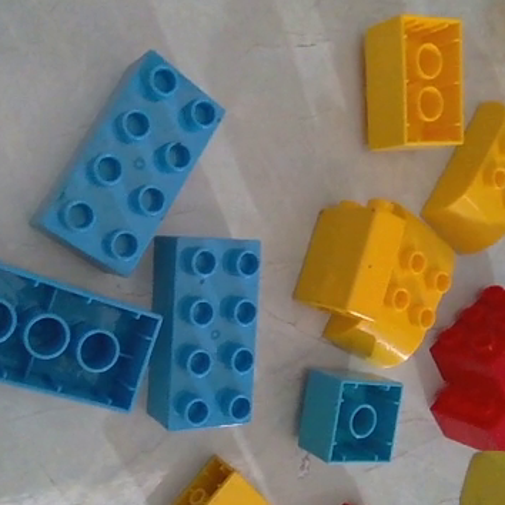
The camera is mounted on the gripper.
> If paint floods the photo upward from the bottom, does the upturned blue brick at <36, 333> stay clear of it longer than the tilted blue brick at <130, 160>?
A) yes
B) no
B
> Which half of the picture (left or right) would you mask so that the upturned blue brick at <36, 333> stays visible?
A) left
B) right
B
> Splitting the picture with one vertical line so the studs-up light-blue eight-stud brick at <206, 333> and the upturned blue brick at <36, 333> land on different sides, which side gets the upturned blue brick at <36, 333>: left or right?
A) left
B) right
A
> Name the side of the tilted blue brick at <130, 160> where the studs-up light-blue eight-stud brick at <206, 333> isn't, left or right.
A) left
B) right
A
